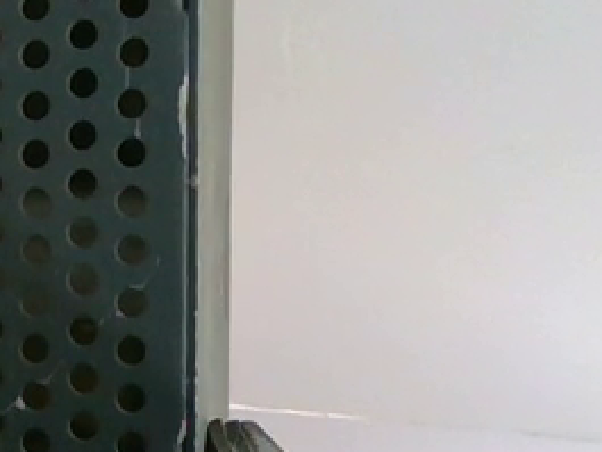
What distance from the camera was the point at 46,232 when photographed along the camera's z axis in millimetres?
95

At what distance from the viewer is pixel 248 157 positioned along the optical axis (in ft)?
2.51

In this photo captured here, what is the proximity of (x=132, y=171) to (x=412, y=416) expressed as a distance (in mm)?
1037

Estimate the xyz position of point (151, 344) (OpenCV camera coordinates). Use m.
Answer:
(-0.015, 0.012, 0.096)

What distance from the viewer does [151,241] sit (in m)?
0.10

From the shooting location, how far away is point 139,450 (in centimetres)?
9.7

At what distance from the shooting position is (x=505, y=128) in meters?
0.73

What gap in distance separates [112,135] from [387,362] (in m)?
0.93

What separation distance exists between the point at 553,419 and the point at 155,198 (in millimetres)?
1044

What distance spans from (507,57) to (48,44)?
60.5 centimetres

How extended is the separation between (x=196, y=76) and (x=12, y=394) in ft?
0.12

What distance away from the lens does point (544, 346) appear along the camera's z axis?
0.96m

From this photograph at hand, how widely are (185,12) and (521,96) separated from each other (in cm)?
62.8

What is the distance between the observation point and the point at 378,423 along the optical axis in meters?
1.11

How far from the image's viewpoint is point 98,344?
0.10 m

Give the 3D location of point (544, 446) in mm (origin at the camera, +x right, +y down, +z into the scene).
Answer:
(254, 239, 1111)

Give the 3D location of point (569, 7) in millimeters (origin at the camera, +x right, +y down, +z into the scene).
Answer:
(156, -131, 640)

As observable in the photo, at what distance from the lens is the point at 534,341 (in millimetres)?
956
